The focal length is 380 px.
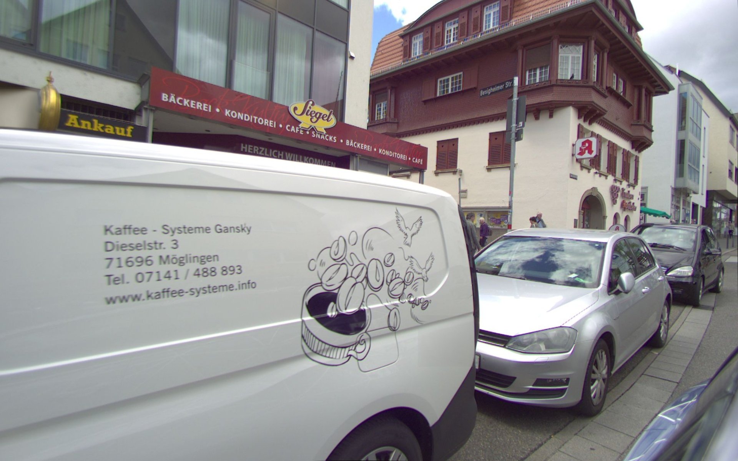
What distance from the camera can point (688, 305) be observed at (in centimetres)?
727

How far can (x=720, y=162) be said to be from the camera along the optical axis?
34479 millimetres

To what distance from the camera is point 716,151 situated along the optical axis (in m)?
34.7

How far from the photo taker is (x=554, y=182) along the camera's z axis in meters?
15.7

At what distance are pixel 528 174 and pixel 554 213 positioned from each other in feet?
7.42

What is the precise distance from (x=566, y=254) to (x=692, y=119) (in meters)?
27.9

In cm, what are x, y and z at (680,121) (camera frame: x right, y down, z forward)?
(2118, -677, 2556)

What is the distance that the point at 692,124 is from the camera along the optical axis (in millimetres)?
25234

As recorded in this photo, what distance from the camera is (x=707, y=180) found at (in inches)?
1261

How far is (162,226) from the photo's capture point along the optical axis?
1.24m

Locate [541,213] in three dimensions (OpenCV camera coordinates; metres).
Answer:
(6.74, -0.47, 14.48)

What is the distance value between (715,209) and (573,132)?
99.7 ft

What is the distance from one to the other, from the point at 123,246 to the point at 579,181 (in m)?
17.5

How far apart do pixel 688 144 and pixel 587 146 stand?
16429 millimetres

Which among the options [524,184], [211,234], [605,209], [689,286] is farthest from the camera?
[605,209]

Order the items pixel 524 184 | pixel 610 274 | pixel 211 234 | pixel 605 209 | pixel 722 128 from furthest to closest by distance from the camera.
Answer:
pixel 722 128 → pixel 605 209 → pixel 524 184 → pixel 610 274 → pixel 211 234

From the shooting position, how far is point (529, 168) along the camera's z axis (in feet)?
53.9

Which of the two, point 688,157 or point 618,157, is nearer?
point 618,157

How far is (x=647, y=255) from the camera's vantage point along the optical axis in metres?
4.76

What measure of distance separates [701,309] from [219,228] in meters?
8.82

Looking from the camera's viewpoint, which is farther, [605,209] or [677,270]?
[605,209]

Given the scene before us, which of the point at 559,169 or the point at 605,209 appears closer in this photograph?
the point at 559,169

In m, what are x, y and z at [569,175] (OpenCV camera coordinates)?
(8.23, -1.94, 15.31)
